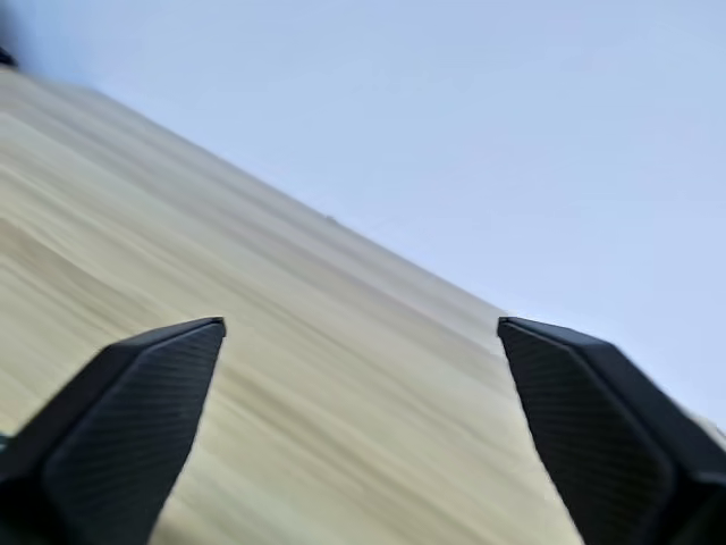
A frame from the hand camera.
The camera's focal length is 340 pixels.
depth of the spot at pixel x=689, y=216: 529 mm
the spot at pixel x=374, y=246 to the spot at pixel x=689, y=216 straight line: 517 mm
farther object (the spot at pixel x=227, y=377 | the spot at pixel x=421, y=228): The spot at pixel x=421, y=228
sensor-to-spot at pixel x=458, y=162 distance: 613 mm
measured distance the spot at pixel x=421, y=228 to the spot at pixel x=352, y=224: 144 mm
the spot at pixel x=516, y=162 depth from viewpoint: 584 mm
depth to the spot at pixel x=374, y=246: 719 mm
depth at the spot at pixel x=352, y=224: 713 mm
